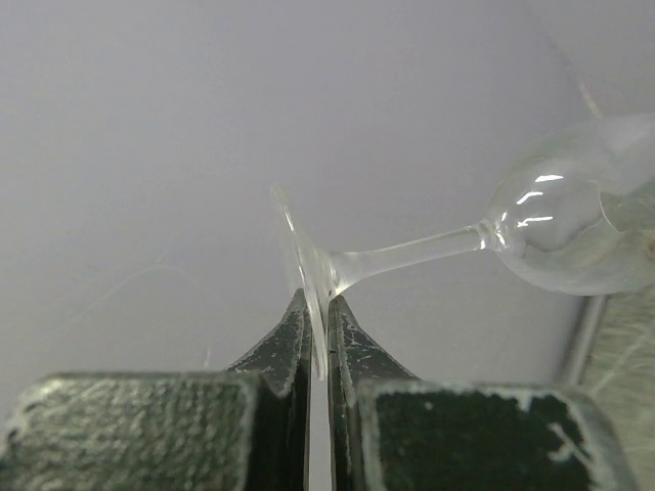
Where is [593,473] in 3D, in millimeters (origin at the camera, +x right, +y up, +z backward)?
(20, -17, -30)

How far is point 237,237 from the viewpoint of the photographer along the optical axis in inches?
11.10

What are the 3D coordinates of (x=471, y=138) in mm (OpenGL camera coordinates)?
(143, 108, -395)

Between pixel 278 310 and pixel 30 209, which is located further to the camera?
pixel 278 310

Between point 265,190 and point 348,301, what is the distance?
0.114m

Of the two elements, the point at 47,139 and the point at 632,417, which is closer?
the point at 47,139

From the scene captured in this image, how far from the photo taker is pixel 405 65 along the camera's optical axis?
34.2 cm

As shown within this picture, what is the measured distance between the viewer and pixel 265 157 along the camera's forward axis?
0.284 m

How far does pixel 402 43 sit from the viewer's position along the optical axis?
1.108ft

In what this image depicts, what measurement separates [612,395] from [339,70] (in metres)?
0.479

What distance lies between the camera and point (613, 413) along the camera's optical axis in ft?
1.502

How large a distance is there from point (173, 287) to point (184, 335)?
0.110ft

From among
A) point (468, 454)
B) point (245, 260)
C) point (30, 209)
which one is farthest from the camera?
point (245, 260)

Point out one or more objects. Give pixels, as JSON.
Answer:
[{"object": "glass", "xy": [543, 230]}]

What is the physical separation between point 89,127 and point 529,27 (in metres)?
0.445

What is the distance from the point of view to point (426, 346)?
0.387 metres

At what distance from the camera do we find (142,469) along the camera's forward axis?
0.030m

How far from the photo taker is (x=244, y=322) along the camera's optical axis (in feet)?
0.949
